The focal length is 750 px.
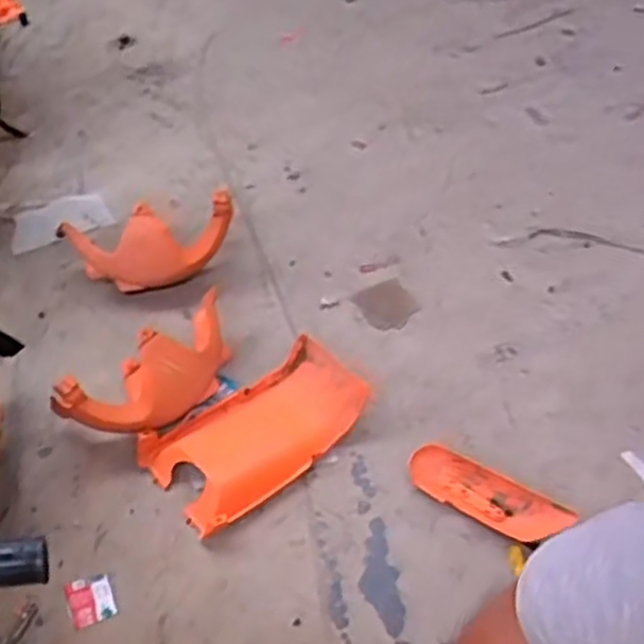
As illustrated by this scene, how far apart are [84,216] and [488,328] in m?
1.17

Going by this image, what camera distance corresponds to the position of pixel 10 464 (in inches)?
62.72

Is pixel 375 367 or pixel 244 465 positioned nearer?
pixel 244 465

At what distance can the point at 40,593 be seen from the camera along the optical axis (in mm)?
1388

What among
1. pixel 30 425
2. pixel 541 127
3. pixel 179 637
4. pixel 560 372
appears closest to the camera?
pixel 179 637

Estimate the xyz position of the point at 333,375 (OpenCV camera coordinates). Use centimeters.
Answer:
(2.2, 12.0, 162.0)

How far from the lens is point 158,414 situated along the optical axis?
1572mm

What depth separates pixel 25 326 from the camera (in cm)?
190.9

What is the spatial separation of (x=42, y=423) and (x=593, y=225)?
1.64 meters

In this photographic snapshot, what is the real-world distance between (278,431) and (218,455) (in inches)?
5.52

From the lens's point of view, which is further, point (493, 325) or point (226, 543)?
point (493, 325)

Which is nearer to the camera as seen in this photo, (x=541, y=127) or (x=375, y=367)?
(x=375, y=367)

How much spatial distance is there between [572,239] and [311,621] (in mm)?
1378

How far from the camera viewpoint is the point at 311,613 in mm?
1364

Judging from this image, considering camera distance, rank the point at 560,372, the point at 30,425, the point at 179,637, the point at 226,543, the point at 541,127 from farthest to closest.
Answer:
the point at 541,127, the point at 560,372, the point at 30,425, the point at 226,543, the point at 179,637

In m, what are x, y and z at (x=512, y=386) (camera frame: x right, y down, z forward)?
(0.436, 0.159, 1.779)

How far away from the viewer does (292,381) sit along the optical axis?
63.09 inches

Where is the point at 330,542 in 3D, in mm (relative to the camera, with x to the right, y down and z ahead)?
(17, 447, 1466)

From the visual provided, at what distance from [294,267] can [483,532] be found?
0.88 metres

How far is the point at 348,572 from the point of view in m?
1.42

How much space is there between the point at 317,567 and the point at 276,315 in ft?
2.44

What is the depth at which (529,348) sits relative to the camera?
1.88 meters

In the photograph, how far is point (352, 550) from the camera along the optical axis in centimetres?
146.1
